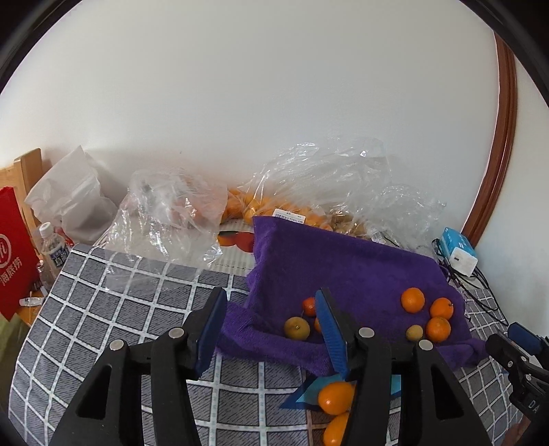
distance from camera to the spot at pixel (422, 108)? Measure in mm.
328

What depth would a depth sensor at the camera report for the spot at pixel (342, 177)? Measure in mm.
394

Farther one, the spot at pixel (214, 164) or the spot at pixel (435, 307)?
spot at pixel (214, 164)

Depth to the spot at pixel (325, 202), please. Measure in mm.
404

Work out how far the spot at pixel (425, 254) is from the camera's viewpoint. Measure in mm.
389

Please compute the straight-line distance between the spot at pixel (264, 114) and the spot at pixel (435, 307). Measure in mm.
462

